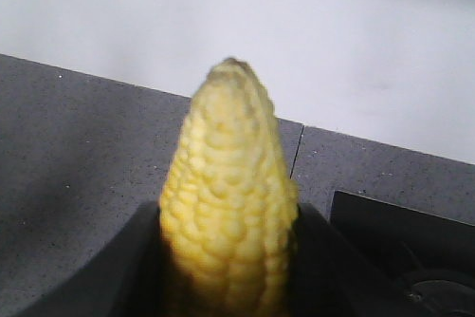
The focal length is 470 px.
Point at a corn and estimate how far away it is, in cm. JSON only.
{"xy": [228, 200], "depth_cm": 9.7}
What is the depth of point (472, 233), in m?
0.583
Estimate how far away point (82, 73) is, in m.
0.773
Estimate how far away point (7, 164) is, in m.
0.648
